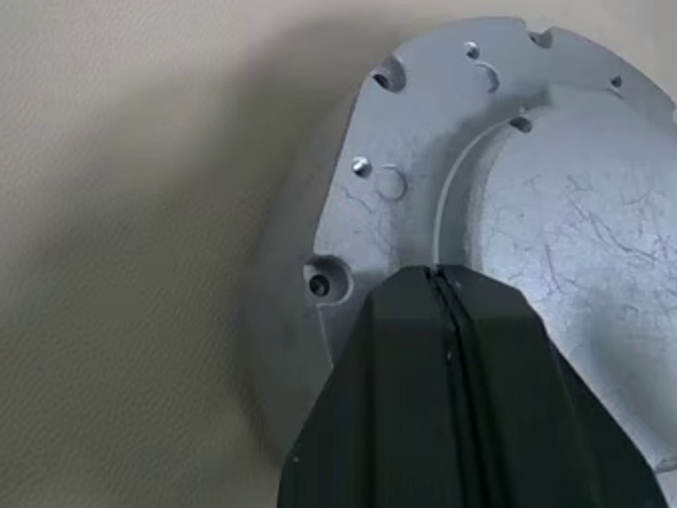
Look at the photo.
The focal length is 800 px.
Is the spot at (491, 87) at less than 5 centimetres from the camera?
No.

How far off is the spot at (145, 368) from the spot at (653, 161), in centimeters? Say it as you would aloud.
Nine centimetres.

How far does the spot at (153, 7) lie from the point of view of this shot, in centimeters? Say it as you would aloud.
Thirteen centimetres.

Need depth of the spot at (219, 67) from the camera. Answer in centimeters. Say it as you would aloud.
Thirteen centimetres.

24 centimetres — is the spot at (653, 161) closer than that to the camera?
Yes.

Say the depth of the spot at (49, 300). Answer in centimeters. Say it as you would aloud.
Eleven centimetres.

